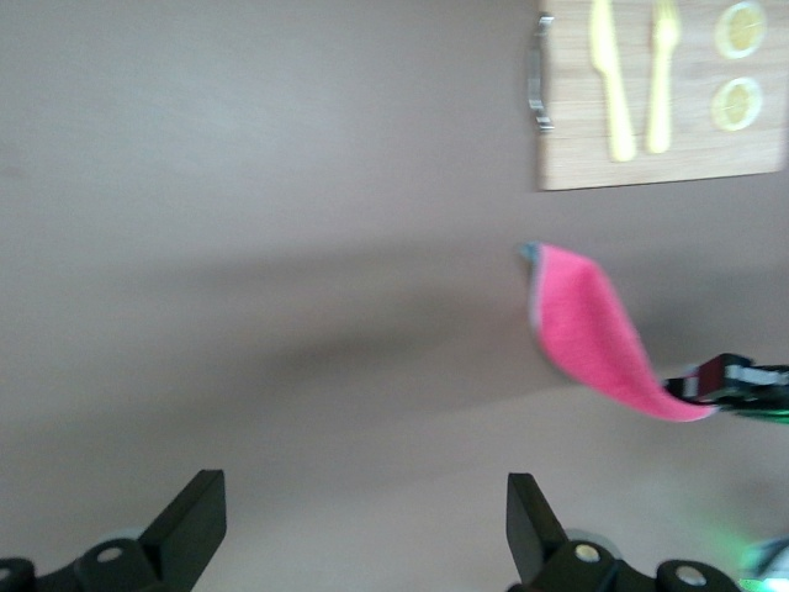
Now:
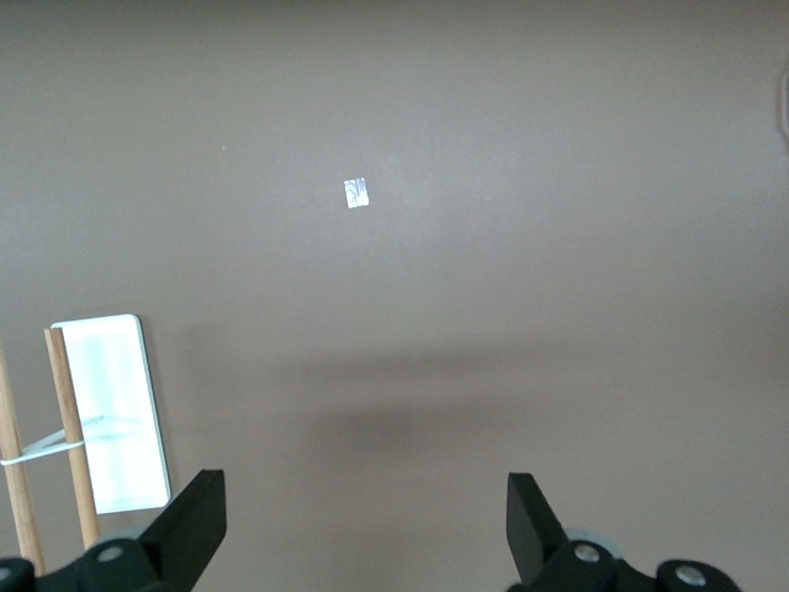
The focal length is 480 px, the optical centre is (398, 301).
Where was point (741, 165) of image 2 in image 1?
[474, 142]
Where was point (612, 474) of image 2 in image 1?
[350, 464]
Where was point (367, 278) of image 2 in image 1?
[27, 271]
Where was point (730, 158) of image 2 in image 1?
[463, 133]
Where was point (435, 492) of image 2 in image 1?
[154, 509]
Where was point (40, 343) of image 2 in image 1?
out of view
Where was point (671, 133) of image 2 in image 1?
[401, 101]
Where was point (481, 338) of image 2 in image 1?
[192, 337]
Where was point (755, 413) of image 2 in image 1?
[484, 391]
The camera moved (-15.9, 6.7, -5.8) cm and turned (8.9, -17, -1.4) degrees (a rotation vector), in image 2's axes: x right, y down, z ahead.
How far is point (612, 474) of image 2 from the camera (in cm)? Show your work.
Match in image 1: (350, 464)
Lens distortion: small
Without the rotation = (350, 464) rotated by (-8.9, 17, 1.4) degrees = (490, 556)
Parallax in x = 490 - 612 = -122 px
Pixels from centre = 490 - 398 = 92 px
Depth = (focal length * move right - pixels from centre * move ahead) / parallax = (480 * (-15.9) - 92 * (-5.8)) / (-122) = (-7632 - (-533.6)) / (-122) = -7098.4 / (-122) = 58.2 cm
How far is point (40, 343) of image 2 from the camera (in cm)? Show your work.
Match in image 1: out of view, so can't triangulate
Estimated depth: about 57.9 cm
